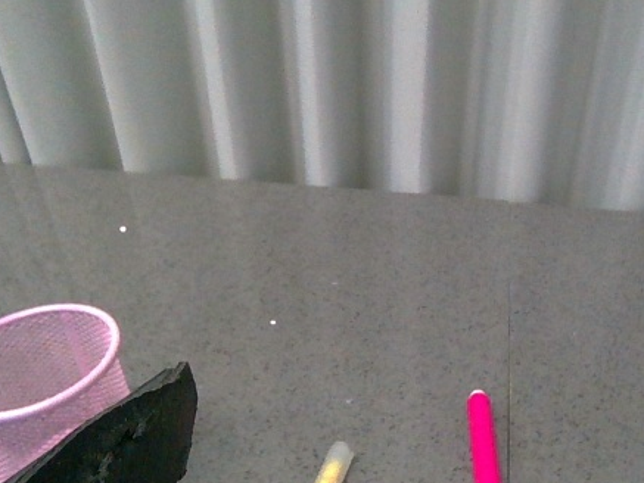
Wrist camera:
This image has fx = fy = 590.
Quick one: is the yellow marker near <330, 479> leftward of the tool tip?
yes
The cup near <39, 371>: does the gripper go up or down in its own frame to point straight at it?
You'd move down.
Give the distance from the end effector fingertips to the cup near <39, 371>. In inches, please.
12.5 in away.
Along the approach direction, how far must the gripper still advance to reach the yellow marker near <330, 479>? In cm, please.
Roughly 15.9 cm.
